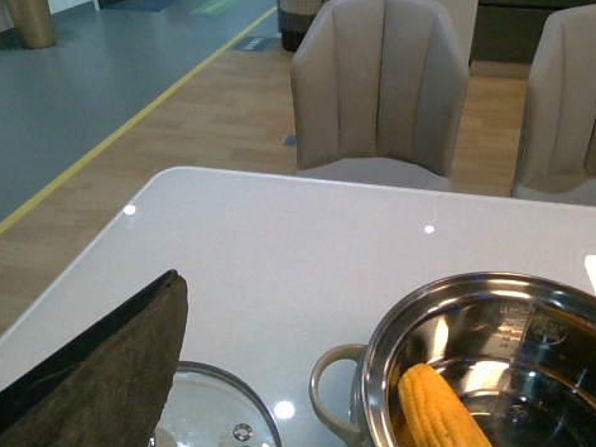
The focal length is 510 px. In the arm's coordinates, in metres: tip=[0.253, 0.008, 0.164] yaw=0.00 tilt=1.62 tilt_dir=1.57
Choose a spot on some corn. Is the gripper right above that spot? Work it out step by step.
Corn: pixel (448, 426)
Going straight down, the gripper lands: below the picture
Offset right in the picture ≈ 0.064 m
Offset up in the picture ≈ 0.141 m
Picture right, in the arm's axes = (cos(yaw), sin(yaw)) = (cos(0.00), sin(0.00)) = (1.000, 0.000)
Picture up, in the arm's axes = (-sin(yaw), cos(yaw)) = (0.000, 1.000)
Move = offset right × picture right + offset up × picture up = 0.064 × (1.000, 0.000) + 0.141 × (0.000, 1.000) = (0.064, 0.141) m
Target = tip + move = (0.253, 0.008) + (0.064, 0.141) = (0.317, 0.149) m
Length of the move = √(0.064² + 0.141²) = 0.155 m
Lined up (within 0.02 m)? 0.155 ≥ 0.02, so no
